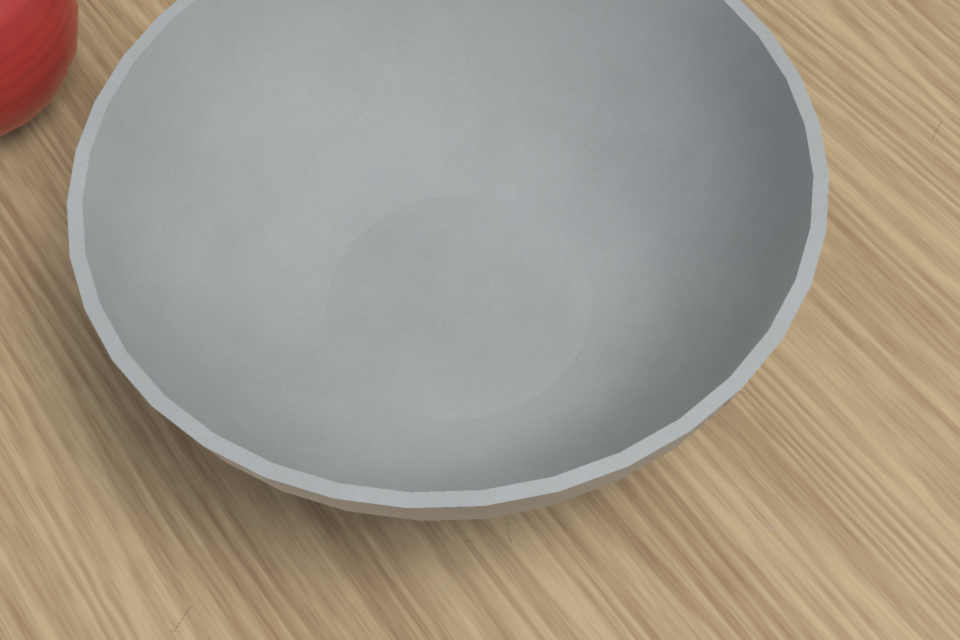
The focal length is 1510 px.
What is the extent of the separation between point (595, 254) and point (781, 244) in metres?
0.055

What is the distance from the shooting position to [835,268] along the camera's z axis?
1.132 ft

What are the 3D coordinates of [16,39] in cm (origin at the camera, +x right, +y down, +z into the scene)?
(-10.5, -6.3, 34.1)

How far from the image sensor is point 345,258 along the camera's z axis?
0.347 meters

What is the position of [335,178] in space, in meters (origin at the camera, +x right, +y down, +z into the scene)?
(-0.034, -0.033, 0.354)

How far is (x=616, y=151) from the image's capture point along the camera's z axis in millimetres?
348

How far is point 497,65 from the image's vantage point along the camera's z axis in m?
0.354

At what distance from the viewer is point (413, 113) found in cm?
35.8

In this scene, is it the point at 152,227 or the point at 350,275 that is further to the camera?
the point at 350,275

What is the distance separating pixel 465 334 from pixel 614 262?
38 mm

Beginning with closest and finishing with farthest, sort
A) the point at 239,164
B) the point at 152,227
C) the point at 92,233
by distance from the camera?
the point at 92,233 < the point at 152,227 < the point at 239,164

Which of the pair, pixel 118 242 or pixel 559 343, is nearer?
pixel 118 242

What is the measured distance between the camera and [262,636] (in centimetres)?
30.3

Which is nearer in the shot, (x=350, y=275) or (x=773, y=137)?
(x=773, y=137)

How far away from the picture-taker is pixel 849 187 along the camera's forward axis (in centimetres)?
35.7

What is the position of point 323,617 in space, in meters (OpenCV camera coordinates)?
(-0.032, 0.060, 0.305)

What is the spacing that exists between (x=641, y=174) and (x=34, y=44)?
0.142 metres

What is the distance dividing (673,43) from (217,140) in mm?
104

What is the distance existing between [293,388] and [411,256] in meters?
0.044

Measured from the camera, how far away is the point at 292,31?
0.343 m

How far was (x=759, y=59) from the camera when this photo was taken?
1.027 feet

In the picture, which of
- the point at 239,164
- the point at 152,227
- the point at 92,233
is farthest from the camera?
the point at 239,164
